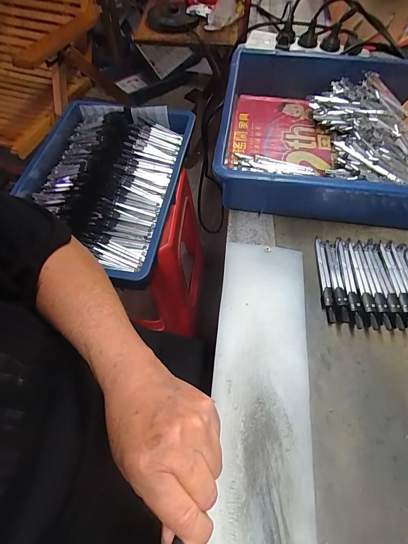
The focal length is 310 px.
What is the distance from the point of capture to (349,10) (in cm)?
49.2

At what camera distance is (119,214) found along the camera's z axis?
0.568 m

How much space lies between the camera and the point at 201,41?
785mm

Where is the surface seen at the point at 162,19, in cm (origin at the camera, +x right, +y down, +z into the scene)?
(-10.7, -65.6, 80.3)

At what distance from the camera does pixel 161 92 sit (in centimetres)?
155.4

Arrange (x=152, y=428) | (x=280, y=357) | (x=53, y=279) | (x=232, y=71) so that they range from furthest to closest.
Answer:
1. (x=232, y=71)
2. (x=280, y=357)
3. (x=53, y=279)
4. (x=152, y=428)

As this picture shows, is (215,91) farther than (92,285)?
Yes

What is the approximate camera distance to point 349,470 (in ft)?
0.901

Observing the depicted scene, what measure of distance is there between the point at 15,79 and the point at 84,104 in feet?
1.866

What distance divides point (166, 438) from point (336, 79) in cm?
54.0

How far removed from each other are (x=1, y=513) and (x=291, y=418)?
23.2 centimetres

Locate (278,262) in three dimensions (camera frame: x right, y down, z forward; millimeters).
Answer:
(88, -11, 364)

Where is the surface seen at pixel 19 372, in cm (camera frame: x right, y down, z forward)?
(-14.0, 7.7, 23.5)

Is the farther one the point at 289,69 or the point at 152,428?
the point at 289,69

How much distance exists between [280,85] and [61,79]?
2.402 feet

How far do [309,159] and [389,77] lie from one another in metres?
0.181

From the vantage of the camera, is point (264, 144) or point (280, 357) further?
point (264, 144)

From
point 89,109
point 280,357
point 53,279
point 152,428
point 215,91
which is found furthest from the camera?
point 215,91

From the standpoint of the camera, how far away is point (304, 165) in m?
0.447

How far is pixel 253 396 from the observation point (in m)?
0.294

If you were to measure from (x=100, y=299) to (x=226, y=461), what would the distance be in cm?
18.1

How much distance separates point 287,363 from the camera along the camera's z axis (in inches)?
12.20

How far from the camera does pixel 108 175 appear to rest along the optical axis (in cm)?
58.5
